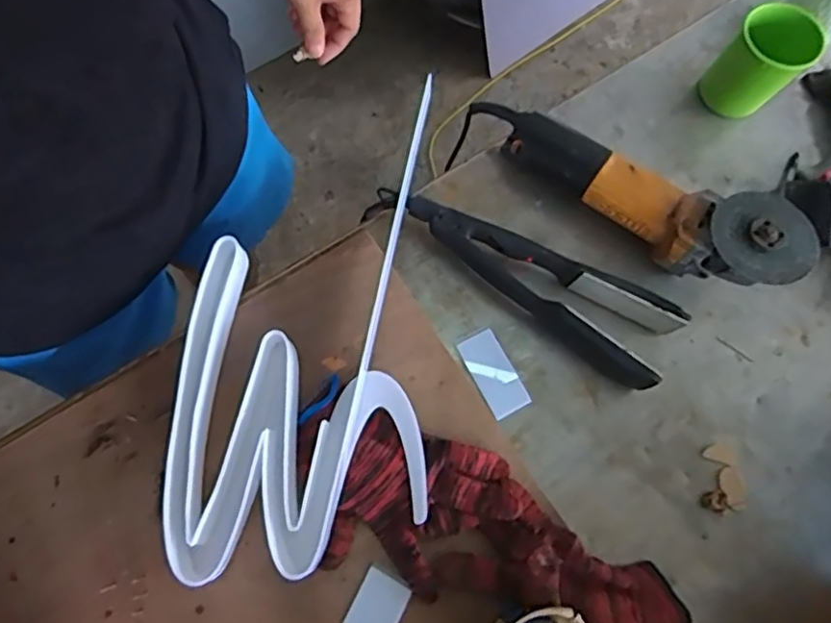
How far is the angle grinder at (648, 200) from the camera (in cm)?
62.5
